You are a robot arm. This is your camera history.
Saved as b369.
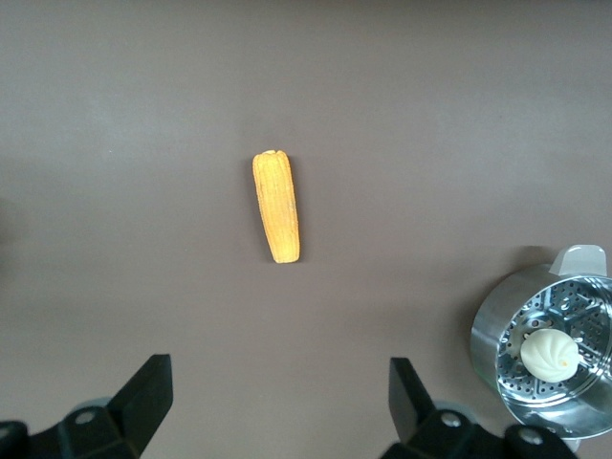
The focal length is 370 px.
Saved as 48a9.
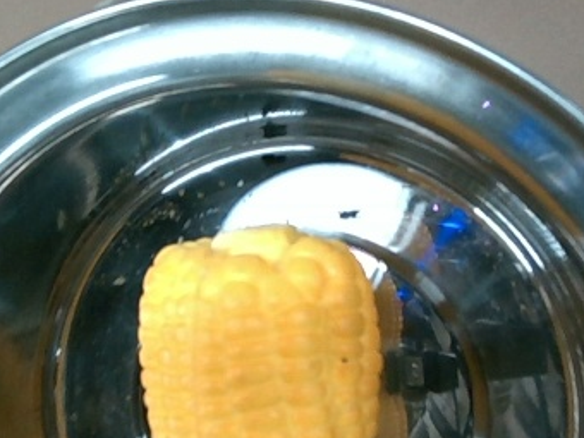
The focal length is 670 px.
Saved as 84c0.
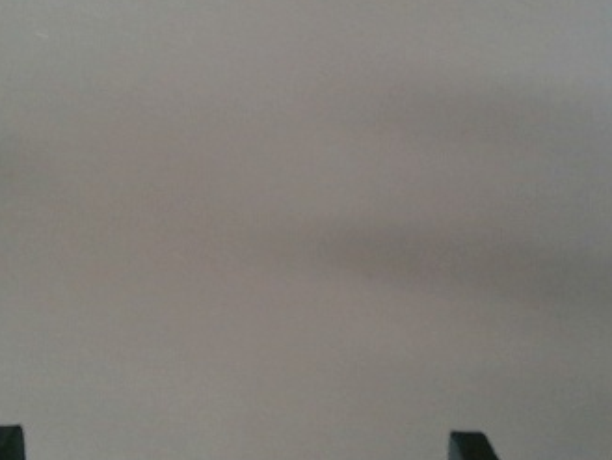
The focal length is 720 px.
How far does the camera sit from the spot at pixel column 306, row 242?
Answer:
0.507 m.
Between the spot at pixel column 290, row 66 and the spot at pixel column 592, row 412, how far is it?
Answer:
0.350 m.
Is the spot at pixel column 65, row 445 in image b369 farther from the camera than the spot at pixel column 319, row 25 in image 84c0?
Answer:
No.
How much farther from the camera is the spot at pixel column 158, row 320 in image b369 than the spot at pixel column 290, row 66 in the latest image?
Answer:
0.093 m.
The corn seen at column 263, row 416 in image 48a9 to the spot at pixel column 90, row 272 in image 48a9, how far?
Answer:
0.122 m.
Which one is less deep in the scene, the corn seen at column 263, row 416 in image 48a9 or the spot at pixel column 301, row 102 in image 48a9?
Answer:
The corn seen at column 263, row 416 in image 48a9.
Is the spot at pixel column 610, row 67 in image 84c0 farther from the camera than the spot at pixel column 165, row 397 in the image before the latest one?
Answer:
Yes.
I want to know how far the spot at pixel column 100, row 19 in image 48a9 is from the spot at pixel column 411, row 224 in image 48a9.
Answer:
0.105 m.
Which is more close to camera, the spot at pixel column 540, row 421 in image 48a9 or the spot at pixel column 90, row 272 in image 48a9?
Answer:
The spot at pixel column 540, row 421 in image 48a9.
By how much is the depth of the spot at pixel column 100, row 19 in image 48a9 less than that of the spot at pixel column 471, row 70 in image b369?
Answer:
0.359 m.
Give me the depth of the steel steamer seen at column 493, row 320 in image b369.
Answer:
0.518 m.
